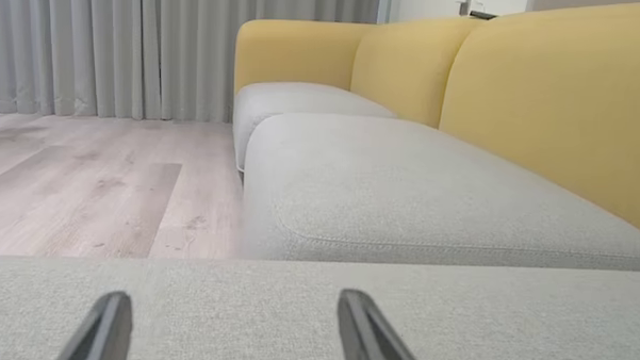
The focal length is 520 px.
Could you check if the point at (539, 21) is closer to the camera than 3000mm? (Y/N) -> Y
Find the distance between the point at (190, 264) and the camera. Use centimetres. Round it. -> I'd say 45cm.
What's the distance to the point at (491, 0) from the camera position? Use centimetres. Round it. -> The point at (491, 0) sits about 221cm away.
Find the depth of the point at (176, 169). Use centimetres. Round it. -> I'd estimate 231cm.
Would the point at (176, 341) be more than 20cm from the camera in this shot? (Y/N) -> Y
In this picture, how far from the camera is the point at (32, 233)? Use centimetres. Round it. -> 141cm from the camera.
